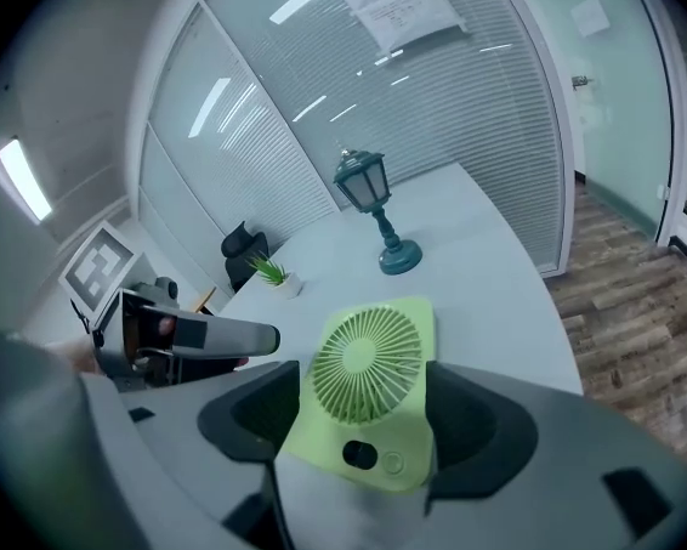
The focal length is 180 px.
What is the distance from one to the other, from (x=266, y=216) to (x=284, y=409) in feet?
4.037

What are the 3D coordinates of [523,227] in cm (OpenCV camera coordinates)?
(82.8, -22.2, 60.9)

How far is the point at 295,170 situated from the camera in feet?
2.809

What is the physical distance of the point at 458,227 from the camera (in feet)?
0.896

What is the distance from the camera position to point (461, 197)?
0.346m

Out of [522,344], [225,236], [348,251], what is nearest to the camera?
[522,344]

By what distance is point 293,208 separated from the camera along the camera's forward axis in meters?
1.012

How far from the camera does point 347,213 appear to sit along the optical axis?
79.2 centimetres

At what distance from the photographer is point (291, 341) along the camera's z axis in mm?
298

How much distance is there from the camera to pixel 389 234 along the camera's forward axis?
26.8 centimetres

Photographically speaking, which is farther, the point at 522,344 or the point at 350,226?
the point at 350,226

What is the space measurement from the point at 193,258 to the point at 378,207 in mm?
2651

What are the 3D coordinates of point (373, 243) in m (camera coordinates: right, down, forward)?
(0.067, -0.072, 0.407)

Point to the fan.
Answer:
(369, 380)

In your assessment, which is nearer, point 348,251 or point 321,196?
point 348,251

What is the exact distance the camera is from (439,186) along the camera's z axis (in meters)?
0.463

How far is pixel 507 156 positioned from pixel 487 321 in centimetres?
79.7

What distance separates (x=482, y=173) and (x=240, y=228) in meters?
1.405
